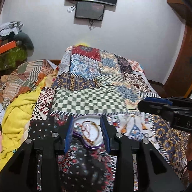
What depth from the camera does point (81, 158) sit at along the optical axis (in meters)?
0.182

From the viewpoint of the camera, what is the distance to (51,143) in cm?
5.9

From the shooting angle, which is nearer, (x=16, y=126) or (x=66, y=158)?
(x=66, y=158)

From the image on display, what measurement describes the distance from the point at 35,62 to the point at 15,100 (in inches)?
26.69

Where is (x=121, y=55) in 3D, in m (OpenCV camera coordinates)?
(0.453, -0.709, 1.444)

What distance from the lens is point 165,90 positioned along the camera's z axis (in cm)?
176.4

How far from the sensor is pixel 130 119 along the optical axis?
0.920ft

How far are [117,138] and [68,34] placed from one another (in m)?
1.481

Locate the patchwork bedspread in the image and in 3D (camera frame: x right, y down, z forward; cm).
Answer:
(90, 100), at (-2.0, 1.6, 31.8)

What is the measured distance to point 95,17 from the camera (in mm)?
904

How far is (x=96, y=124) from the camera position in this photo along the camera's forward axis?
9.59 inches

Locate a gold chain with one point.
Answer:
[87, 133]

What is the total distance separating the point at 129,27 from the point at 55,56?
4.408 feet

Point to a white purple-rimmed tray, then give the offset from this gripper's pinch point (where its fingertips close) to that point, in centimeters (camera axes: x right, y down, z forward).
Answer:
(94,145), offset (1.2, 8.2, 6.0)

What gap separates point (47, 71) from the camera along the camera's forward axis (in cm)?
76.2

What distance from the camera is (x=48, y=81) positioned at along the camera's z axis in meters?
0.457

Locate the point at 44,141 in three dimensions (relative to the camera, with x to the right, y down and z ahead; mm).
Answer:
(-42, 38, 59)

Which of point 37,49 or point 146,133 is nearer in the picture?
point 146,133

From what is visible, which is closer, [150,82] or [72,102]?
[72,102]

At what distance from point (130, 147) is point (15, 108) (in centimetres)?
39.8
